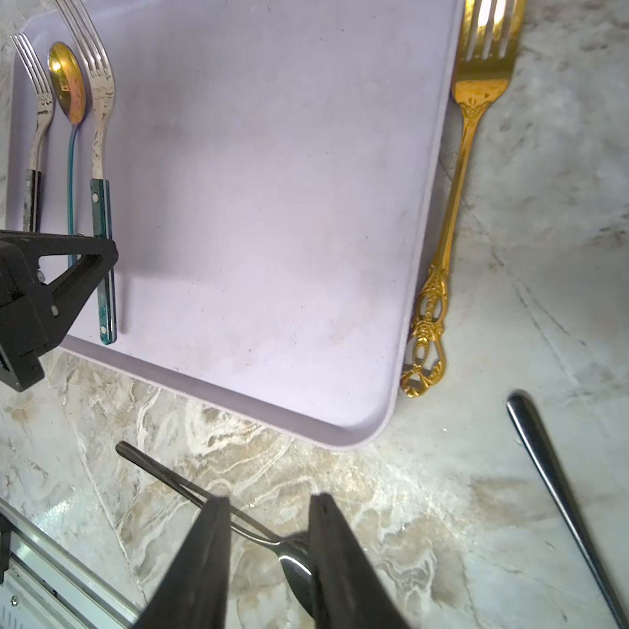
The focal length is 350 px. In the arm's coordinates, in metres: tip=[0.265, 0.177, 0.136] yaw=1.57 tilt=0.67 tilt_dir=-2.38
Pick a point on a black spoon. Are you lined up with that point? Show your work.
Black spoon: pixel (290, 546)
Where the gripper would land, going straight down: (372, 410)
Offset right in the picture ≈ -0.052 m
Offset up in the picture ≈ -0.088 m
Picture right, in the arm's axes = (cos(yaw), sin(yaw)) = (cos(1.57), sin(1.57)) = (0.001, 1.000)
Picture up, in the arm's axes = (-sin(yaw), cos(yaw)) = (-1.000, 0.001)
Move = offset right × picture right + offset up × picture up = -0.052 × (0.001, 1.000) + (-0.088) × (-1.000, 0.001) = (0.088, -0.052) m
New position = tip + move = (0.265, 0.177) + (0.088, -0.052) = (0.353, 0.125) m
Distance to move = √(0.088² + (-0.052)²) = 0.102 m
Lined up (within 0.02 m)? 0.102 ≥ 0.02, so no
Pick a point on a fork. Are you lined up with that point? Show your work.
Fork: pixel (489, 51)
Where the gripper would land, going straight down: (372, 410)
Offset right in the picture ≈ 0.054 m
Offset up in the picture ≈ 0.168 m
Picture right, in the arm's axes = (cos(yaw), sin(yaw)) = (cos(1.57), sin(1.57)) = (0.001, 1.000)
Picture up, in the arm's axes = (-sin(yaw), cos(yaw)) = (-1.000, 0.001)
Move = offset right × picture right + offset up × picture up = 0.054 × (0.001, 1.000) + 0.168 × (-1.000, 0.001) = (-0.168, 0.054) m
New position = tip + move = (0.265, 0.177) + (-0.168, 0.054) = (0.097, 0.231) m
Distance to move = √((-0.168)² + 0.054²) = 0.176 m
Lined up (within 0.02 m)? 0.176 ≥ 0.02, so no
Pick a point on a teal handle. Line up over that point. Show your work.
Teal handle: pixel (98, 184)
Where the gripper would land, going straight down: (372, 410)
Offset right in the picture ≈ -0.191 m
Offset up in the picture ≈ 0.137 m
Picture right, in the arm's axes = (cos(yaw), sin(yaw)) = (cos(1.57), sin(1.57)) = (0.001, 1.000)
Picture up, in the arm's axes = (-sin(yaw), cos(yaw)) = (-1.000, 0.001)
Move = offset right × picture right + offset up × picture up = -0.191 × (0.001, 1.000) + 0.137 × (-1.000, 0.001) = (-0.137, -0.191) m
New position = tip + move = (0.265, 0.177) + (-0.137, -0.191) = (0.128, -0.014) m
Distance to move = √((-0.137)² + (-0.191)²) = 0.235 m
Lined up before moving (within 0.02 m)? 0.235 ≥ 0.02, so no
